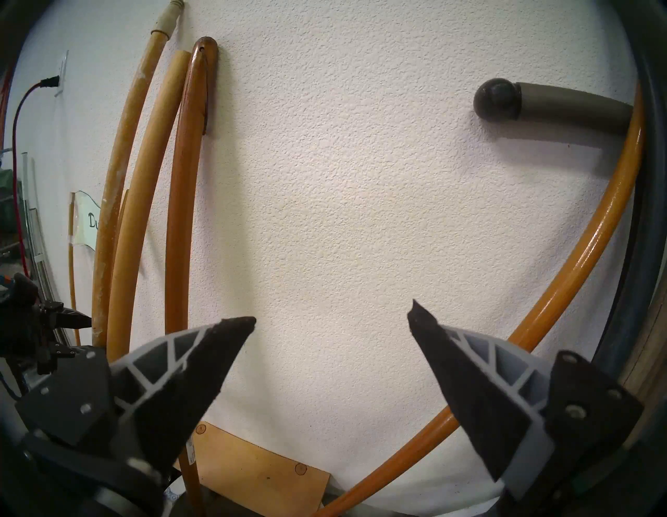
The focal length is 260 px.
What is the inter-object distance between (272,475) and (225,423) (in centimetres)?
16.6

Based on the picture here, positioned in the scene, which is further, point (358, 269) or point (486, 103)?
point (358, 269)

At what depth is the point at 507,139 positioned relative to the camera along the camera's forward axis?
23.4 centimetres

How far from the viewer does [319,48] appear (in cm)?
26.4

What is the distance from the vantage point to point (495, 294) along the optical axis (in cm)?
28.4

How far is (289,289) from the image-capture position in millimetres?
373

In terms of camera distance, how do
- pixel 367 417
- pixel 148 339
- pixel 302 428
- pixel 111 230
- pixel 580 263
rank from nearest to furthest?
1. pixel 580 263
2. pixel 111 230
3. pixel 367 417
4. pixel 302 428
5. pixel 148 339

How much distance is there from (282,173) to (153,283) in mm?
364

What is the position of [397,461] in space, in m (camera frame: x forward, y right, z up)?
(0.247, 0.074, -0.226)

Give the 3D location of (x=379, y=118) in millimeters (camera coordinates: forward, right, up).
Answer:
(270, 55, 152)

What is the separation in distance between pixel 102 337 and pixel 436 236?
1.421 ft

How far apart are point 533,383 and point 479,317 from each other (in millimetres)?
271

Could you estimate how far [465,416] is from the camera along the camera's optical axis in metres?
0.070

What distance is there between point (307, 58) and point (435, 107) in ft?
0.520

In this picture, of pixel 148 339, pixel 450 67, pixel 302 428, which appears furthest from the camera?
pixel 148 339

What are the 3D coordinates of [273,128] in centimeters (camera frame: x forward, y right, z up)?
(31.0, -7.2, 16.2)

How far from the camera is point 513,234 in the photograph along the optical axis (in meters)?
0.259

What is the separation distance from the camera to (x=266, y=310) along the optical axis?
1.312ft

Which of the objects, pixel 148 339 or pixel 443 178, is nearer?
pixel 443 178

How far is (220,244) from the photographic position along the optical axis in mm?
390

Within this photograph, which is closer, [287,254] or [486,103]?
[486,103]

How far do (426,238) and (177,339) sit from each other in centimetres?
27.2

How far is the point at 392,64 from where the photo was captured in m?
0.247
